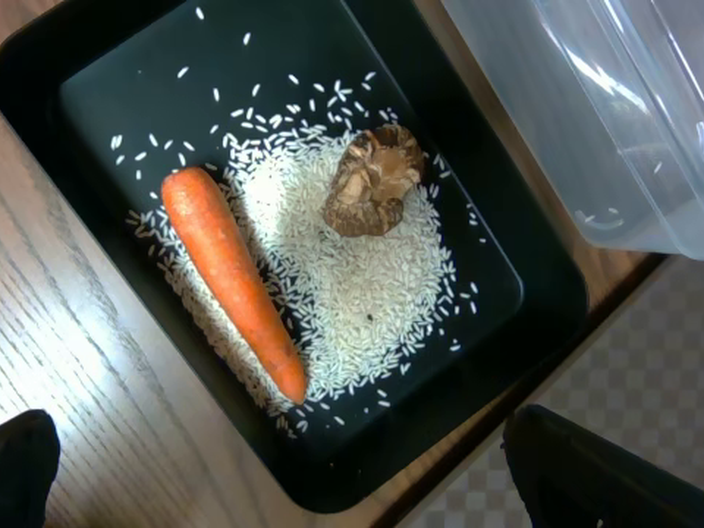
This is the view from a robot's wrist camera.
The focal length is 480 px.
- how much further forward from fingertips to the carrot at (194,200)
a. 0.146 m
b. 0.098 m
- a. 0.146 m
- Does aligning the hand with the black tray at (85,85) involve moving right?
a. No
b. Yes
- a. No
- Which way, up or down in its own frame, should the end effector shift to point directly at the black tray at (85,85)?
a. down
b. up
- b. up
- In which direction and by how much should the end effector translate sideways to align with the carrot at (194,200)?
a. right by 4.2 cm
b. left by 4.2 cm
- b. left by 4.2 cm
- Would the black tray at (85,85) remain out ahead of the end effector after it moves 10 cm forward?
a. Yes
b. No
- a. Yes
